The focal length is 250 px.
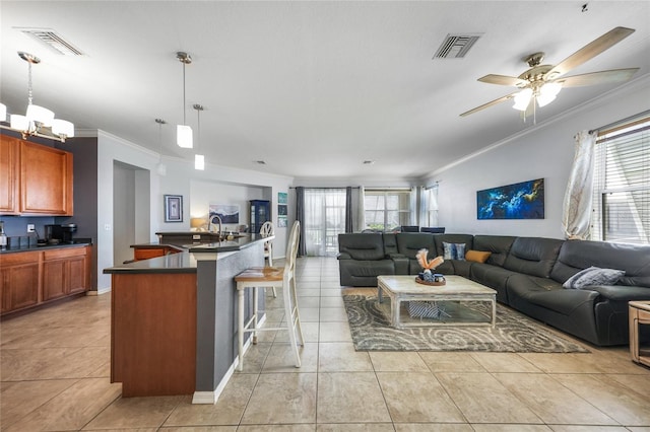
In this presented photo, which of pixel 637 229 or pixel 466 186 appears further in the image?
pixel 466 186

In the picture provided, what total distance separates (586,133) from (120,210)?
7.97 metres

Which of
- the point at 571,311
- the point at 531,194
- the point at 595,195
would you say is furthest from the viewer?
the point at 531,194

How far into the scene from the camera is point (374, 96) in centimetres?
287

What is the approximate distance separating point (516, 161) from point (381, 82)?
10.8 feet

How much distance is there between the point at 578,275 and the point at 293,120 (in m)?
3.91

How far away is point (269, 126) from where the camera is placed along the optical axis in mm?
3766

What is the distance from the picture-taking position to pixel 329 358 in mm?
2193

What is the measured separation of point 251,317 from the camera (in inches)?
99.1

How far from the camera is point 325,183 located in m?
8.40

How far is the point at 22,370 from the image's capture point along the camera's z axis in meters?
2.01

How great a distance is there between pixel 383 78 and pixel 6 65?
3.52 m

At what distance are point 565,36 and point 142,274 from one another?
11.7ft

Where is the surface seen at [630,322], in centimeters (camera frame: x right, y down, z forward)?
(261, 92, 214)

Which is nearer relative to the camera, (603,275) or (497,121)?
(603,275)

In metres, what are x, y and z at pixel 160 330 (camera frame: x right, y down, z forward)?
(-1.11, 0.78, 1.70)

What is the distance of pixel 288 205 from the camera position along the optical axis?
8289 millimetres

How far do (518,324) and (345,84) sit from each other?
3.33 m

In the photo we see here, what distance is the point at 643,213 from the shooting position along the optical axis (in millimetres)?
2734

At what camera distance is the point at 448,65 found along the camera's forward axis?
2.28 meters

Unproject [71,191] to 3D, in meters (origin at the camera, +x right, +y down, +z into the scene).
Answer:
(-3.97, -0.39, 3.92)

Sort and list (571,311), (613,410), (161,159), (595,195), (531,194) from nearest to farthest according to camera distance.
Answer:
(613,410) < (571,311) < (595,195) < (531,194) < (161,159)

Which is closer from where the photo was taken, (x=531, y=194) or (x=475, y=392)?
(x=475, y=392)
